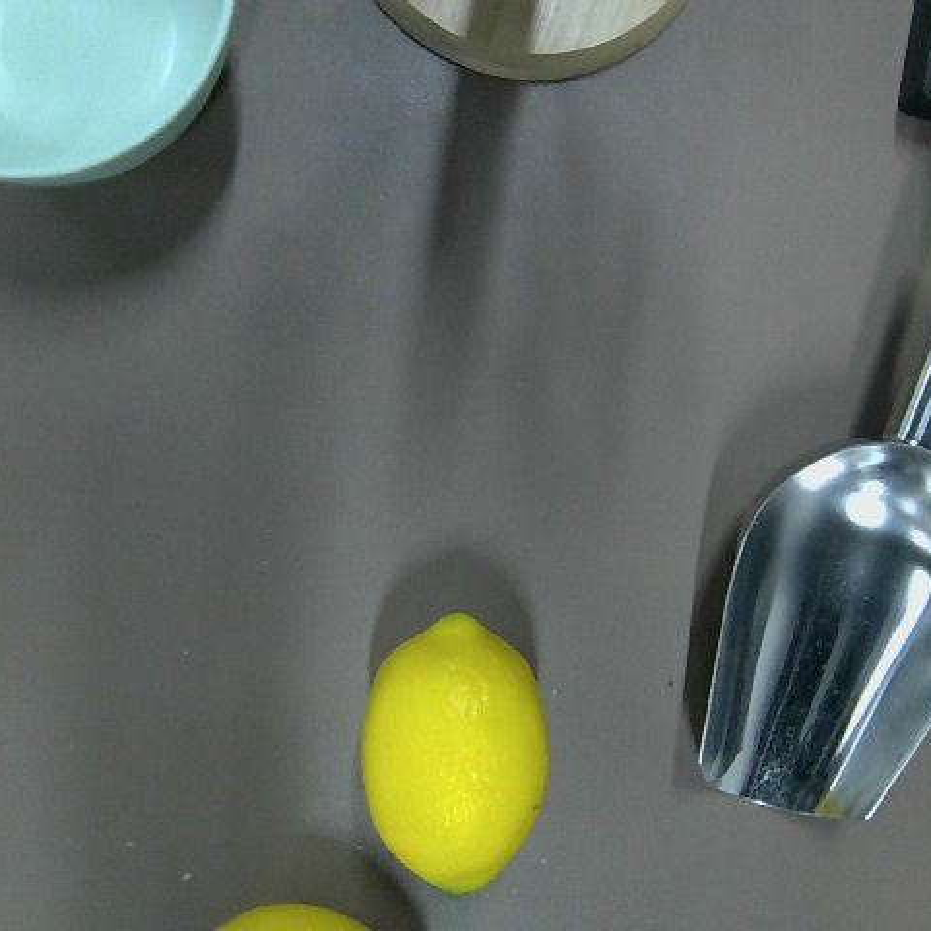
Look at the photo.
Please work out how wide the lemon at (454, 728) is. 62 millimetres
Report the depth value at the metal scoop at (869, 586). 326 millimetres
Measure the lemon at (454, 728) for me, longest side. 90 millimetres
